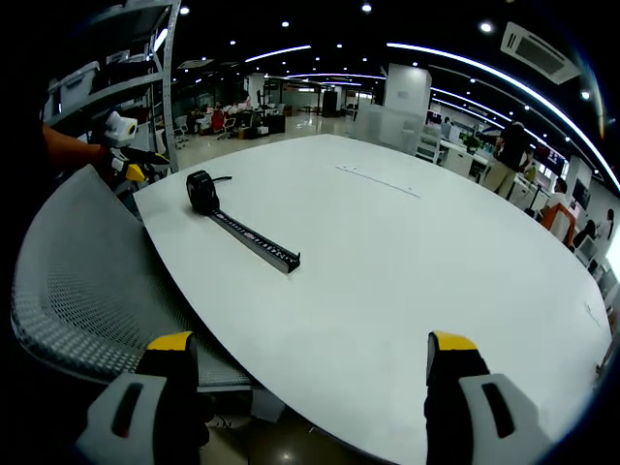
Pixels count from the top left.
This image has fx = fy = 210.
What's the depth of point <381, 89> in this frame? Report lengths in m. A rough figure will do. Format: JSON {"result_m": 4.6}
Measure how far point <475, 176> and point <190, 111> are from each other. Report lengths in m. A rough figure will do. Format: JSON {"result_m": 6.8}
Point <420, 94> vs point <281, 387>, which is nearer the lens? Format: JSON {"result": "point <281, 387>"}
0.5 m: is point <341, 258> farther than that from the camera? Format: JSON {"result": false}
